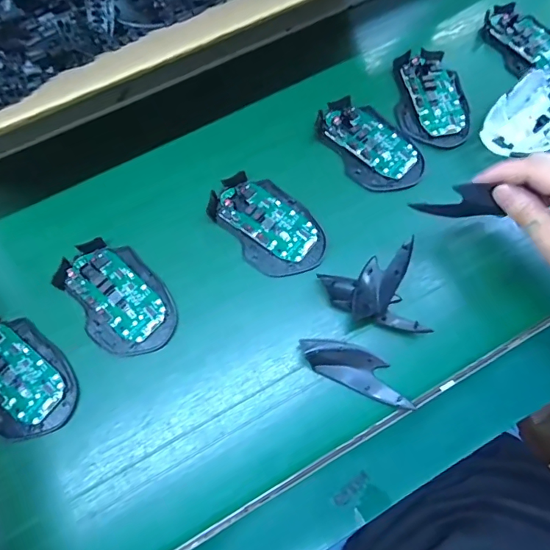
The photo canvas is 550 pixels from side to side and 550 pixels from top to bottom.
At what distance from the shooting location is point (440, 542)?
13.59 inches

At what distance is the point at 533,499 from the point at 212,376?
0.30 metres

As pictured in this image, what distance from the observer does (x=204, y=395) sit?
35.0cm

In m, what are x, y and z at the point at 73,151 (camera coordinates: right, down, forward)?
(-0.257, -0.158, 0.534)

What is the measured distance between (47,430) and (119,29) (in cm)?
37.9

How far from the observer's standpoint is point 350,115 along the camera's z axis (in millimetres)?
422

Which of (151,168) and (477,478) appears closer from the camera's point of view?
(477,478)

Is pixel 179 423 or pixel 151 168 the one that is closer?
pixel 179 423

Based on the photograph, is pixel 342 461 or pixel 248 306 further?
pixel 248 306

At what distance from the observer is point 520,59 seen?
0.45 m

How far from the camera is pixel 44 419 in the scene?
0.34 m

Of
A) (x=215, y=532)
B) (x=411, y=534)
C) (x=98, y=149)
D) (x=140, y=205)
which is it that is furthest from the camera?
(x=98, y=149)

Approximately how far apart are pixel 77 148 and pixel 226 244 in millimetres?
271

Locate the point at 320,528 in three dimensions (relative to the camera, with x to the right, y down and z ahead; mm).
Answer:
(34, 191, 316)

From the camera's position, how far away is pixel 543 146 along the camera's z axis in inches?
15.13

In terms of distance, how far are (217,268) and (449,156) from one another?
0.26 m

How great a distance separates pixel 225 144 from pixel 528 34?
0.36 m

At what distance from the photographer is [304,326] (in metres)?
0.37

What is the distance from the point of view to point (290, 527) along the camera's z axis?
31.7 centimetres

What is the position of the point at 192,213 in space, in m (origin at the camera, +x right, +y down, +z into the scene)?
(-0.090, -0.067, 0.456)

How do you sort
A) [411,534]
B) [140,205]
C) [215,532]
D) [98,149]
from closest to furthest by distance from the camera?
[215,532] → [411,534] → [140,205] → [98,149]

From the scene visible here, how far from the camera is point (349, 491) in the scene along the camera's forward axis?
32.4 centimetres

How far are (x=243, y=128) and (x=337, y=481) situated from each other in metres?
0.40
